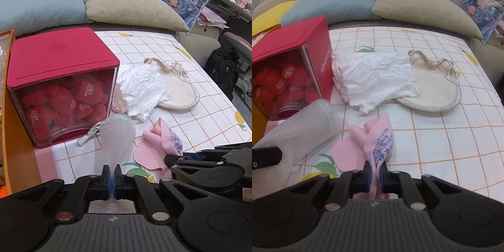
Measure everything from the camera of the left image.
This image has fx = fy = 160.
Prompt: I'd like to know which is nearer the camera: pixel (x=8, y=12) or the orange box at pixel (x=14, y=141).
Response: the orange box at pixel (x=14, y=141)

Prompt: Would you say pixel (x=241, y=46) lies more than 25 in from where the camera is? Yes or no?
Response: yes

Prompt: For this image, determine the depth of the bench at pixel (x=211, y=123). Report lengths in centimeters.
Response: roughly 31.8 cm

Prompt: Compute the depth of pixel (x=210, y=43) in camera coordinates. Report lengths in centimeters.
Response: roughly 79.5 cm

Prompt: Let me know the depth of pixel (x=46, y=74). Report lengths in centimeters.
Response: roughly 13.8 cm

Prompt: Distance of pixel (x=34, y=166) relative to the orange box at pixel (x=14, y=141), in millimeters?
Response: roughly 75 mm

